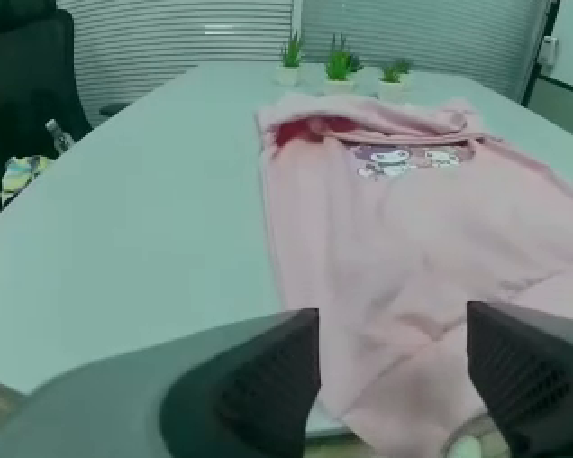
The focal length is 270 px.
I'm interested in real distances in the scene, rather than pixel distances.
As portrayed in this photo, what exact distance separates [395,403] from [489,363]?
7.0 cm

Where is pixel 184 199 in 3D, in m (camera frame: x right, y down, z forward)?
(-0.105, -0.028, 0.290)

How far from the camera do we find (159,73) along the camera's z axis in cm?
99.4

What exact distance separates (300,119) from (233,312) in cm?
25.6

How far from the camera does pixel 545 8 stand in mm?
562

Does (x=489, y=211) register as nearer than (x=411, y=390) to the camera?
No

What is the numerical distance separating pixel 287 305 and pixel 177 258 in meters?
0.106

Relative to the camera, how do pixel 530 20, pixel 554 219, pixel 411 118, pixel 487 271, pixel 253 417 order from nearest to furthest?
pixel 253 417, pixel 487 271, pixel 554 219, pixel 411 118, pixel 530 20

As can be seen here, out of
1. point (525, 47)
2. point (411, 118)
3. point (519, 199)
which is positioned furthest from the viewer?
point (525, 47)

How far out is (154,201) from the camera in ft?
0.953

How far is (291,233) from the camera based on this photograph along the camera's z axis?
0.730 ft

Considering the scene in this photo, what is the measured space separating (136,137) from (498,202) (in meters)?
0.505

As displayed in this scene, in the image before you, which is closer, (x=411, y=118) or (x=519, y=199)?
(x=519, y=199)

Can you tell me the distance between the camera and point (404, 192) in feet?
0.809

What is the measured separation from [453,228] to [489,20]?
3.819 feet

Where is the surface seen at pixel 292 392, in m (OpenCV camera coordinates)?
(-0.001, 0.053, 0.088)

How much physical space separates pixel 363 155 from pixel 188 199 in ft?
0.686

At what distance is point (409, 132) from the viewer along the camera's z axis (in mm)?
352

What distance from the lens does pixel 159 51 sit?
93.7cm

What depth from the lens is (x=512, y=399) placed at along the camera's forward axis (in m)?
0.054

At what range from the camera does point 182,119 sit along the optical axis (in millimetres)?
458

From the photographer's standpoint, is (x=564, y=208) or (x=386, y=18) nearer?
(x=564, y=208)

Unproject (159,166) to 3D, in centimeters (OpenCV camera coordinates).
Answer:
(-16.0, -7.1, 34.2)
